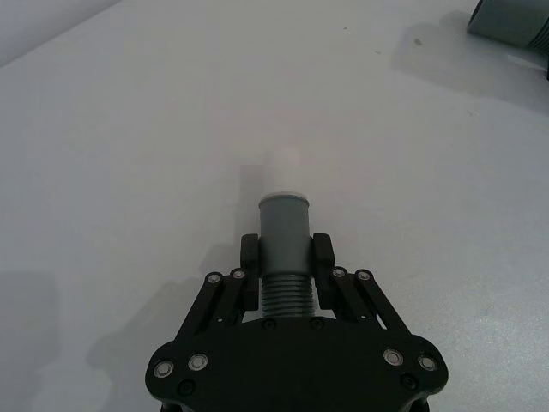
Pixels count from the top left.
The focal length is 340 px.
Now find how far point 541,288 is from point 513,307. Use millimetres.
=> roughly 20 millimetres
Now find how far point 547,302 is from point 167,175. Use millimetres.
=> roughly 218 millimetres
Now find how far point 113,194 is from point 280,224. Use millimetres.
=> roughly 106 millimetres
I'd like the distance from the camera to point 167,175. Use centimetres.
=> Close to 20.2 centimetres.
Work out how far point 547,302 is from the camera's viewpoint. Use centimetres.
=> The depth is 17.3 centimetres.
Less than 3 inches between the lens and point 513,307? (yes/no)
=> no
